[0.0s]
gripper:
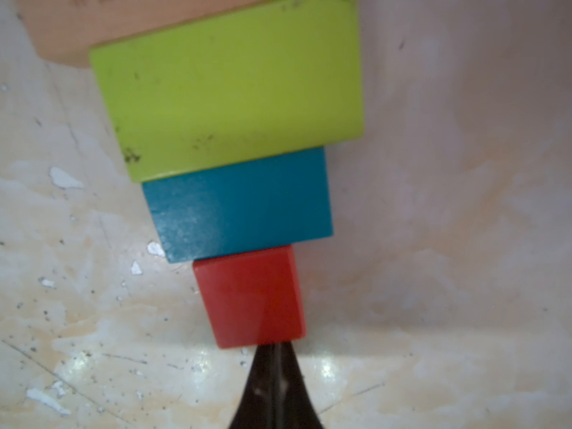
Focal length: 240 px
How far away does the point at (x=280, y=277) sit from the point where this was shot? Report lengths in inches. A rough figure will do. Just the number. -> 3
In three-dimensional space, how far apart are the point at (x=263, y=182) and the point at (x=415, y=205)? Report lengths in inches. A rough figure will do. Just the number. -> 2
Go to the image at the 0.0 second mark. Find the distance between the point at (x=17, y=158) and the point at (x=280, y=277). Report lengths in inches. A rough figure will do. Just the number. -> 4
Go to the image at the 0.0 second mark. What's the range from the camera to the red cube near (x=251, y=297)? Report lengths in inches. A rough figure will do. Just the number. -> 3
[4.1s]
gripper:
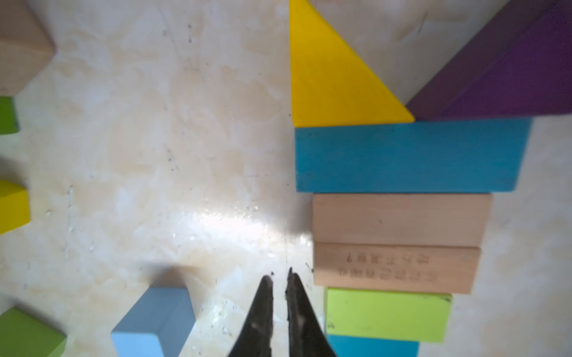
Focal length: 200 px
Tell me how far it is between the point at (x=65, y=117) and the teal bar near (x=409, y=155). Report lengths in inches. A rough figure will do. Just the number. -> 7
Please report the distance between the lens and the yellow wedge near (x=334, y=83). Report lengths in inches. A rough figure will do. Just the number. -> 3
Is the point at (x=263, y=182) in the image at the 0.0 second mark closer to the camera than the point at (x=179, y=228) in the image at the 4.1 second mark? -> yes
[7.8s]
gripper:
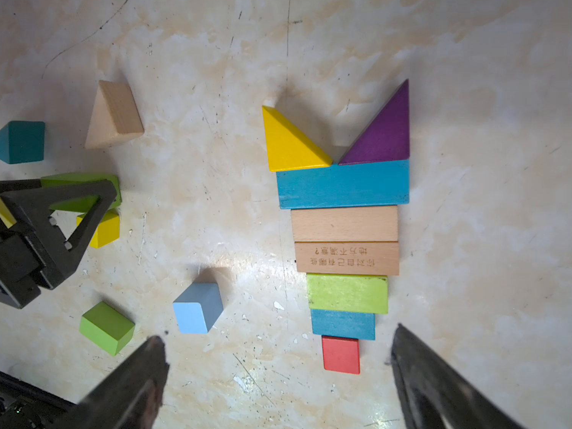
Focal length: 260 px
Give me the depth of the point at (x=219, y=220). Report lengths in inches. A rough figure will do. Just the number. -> 9
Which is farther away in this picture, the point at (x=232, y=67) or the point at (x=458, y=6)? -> point at (x=232, y=67)
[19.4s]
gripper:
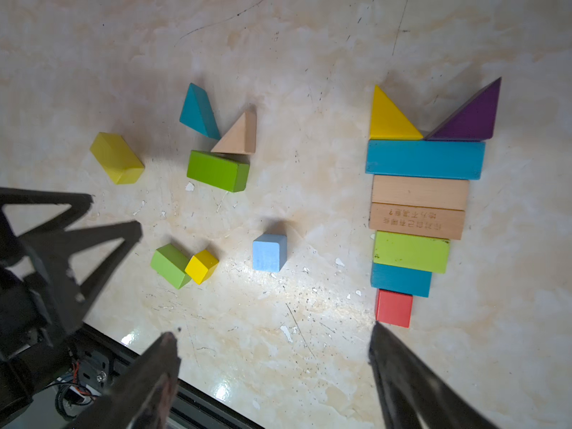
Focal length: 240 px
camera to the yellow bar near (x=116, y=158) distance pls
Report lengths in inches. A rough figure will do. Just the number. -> 11
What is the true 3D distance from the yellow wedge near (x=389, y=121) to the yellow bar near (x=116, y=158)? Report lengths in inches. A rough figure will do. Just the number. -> 12
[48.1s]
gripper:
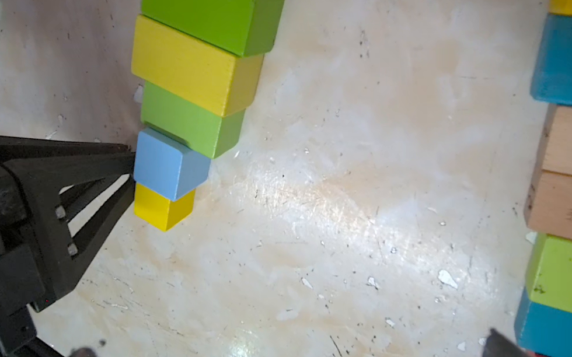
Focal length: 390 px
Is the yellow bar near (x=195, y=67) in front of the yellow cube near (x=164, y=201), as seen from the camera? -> yes
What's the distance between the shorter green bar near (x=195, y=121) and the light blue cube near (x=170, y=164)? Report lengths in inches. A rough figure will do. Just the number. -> 1
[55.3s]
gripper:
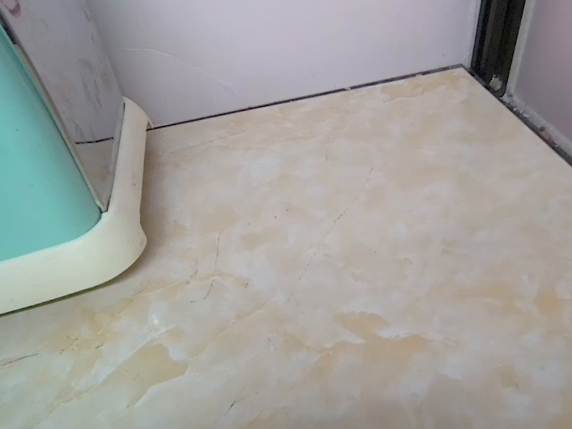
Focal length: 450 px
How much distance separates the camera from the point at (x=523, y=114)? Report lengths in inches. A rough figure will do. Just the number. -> 16
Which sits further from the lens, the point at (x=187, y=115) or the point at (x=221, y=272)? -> point at (x=187, y=115)
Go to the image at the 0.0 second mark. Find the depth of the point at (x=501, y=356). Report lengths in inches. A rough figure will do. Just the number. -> 4
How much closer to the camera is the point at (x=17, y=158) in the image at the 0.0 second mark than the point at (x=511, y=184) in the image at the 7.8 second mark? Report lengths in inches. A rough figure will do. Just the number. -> 4
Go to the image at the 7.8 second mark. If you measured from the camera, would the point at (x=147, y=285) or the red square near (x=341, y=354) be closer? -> red square near (x=341, y=354)
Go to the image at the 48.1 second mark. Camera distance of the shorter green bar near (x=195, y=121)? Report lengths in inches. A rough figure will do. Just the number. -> 8
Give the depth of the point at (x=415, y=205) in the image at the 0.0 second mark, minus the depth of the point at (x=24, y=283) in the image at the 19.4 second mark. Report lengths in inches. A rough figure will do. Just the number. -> -3
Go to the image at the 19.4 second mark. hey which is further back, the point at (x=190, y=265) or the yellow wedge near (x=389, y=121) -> point at (x=190, y=265)
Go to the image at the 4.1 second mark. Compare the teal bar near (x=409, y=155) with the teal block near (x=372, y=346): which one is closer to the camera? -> teal bar
